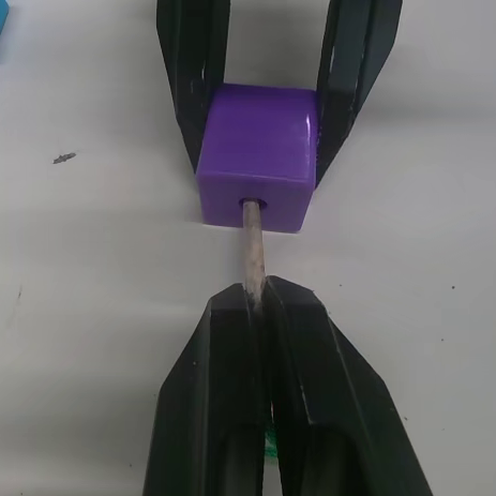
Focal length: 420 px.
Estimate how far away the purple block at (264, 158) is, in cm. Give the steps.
True size ≈ 2.8 cm
Endpoints: (201, 153), (315, 162)
Size in the image = √((315 − 201)² + (162 − 153)²) = 114 px
Distance from the camera = focal length × true size ÷ size in the image = 420 × 2.8 ÷ 114 = 10.3 cm
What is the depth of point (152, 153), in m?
0.135
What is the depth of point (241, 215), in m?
0.117
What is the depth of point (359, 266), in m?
0.119
